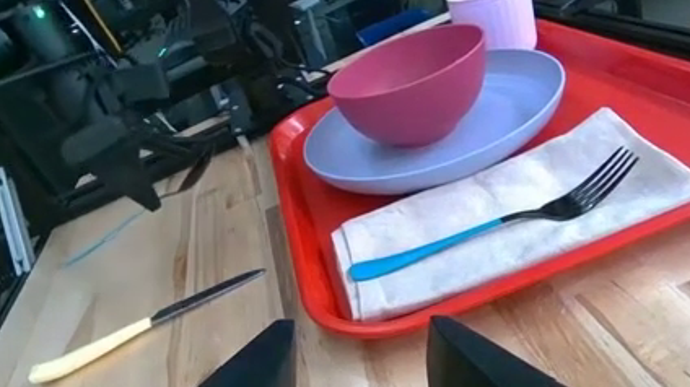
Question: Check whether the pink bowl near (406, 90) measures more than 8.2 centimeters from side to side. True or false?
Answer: True.

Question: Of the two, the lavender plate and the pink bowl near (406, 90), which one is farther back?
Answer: The lavender plate is the more distant one.

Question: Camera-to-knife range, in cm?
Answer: Somewhere near 44.1 centimeters.

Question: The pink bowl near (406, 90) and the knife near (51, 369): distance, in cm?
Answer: roughly 37.4 centimeters

